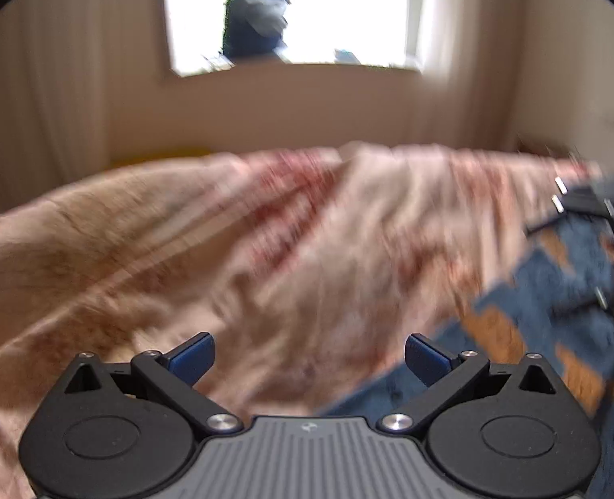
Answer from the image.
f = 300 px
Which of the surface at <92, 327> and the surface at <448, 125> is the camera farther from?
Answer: Ranking the surface at <92, 327> and the surface at <448, 125> by depth, the farther comes out as the surface at <448, 125>.
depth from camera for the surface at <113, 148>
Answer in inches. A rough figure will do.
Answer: Measured from the camera, the surface at <113, 148> is 49 in away.
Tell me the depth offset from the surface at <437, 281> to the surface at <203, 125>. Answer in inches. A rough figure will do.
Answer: In this image, the surface at <203, 125> is behind the surface at <437, 281> by roughly 43 in.
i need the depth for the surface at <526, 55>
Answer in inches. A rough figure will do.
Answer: The depth of the surface at <526, 55> is 41 in.
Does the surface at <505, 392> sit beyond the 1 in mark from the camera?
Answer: Yes.
